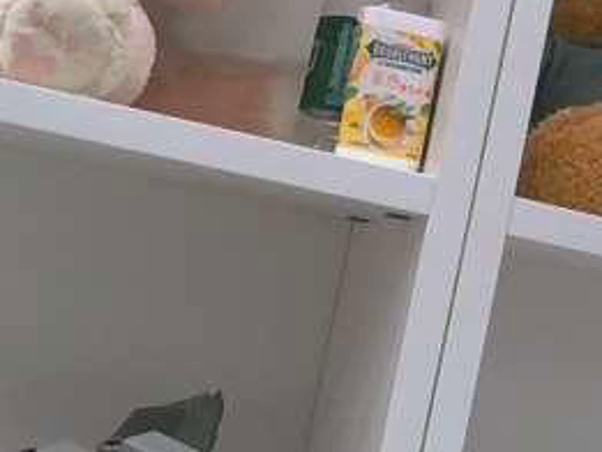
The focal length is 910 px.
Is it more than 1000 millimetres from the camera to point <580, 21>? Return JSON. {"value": false}
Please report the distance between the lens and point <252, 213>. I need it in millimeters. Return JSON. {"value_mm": 634}
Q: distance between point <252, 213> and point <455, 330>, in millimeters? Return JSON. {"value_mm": 256}
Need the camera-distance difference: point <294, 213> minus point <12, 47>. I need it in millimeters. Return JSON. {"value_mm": 228}
